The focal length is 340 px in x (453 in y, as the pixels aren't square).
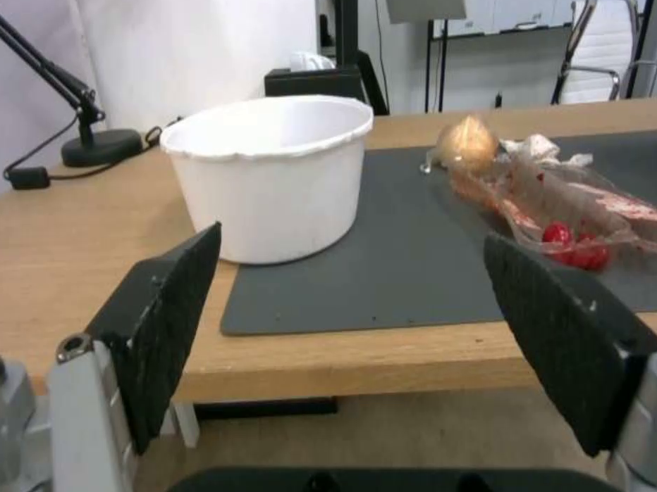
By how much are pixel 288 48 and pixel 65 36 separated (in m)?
0.49

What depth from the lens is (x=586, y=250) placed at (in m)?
0.30

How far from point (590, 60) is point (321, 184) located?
104.41 inches

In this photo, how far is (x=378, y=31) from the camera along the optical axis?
107.54 inches

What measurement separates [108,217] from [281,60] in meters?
0.49

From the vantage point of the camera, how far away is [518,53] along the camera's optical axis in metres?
2.84

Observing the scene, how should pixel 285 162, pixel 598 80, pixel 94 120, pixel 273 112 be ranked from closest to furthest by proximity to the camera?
pixel 285 162 → pixel 273 112 → pixel 94 120 → pixel 598 80

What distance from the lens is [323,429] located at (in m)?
1.17

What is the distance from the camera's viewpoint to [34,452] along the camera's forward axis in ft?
0.23

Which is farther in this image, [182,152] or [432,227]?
[432,227]

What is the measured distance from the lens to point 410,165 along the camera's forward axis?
54.4 centimetres

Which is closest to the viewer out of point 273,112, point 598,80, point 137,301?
point 137,301

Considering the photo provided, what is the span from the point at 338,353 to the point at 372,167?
32.8 cm

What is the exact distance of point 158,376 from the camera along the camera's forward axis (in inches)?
3.45

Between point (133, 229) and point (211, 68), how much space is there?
19.01 inches

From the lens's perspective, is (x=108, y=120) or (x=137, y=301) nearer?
(x=137, y=301)

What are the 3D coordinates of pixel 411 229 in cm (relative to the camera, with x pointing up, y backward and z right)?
(1.4, -38.4, 9.3)

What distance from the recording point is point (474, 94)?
116.17 inches

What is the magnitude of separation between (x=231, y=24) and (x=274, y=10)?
10.2cm

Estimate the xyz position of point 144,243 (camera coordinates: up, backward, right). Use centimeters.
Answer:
(0.3, -40.1, -21.9)

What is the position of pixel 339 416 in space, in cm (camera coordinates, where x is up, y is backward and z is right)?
(-45.2, -120.7, 3.9)

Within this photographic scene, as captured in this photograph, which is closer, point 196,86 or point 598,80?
point 196,86

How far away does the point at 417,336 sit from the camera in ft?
0.87
